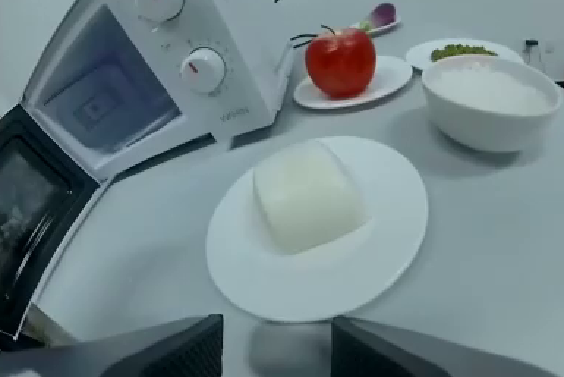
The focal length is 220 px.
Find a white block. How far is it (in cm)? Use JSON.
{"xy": [309, 198], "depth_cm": 12.4}
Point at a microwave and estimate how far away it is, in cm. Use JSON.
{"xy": [182, 15], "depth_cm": 14.6}
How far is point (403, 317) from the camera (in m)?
0.098
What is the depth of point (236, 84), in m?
0.199
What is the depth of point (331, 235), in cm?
13.3
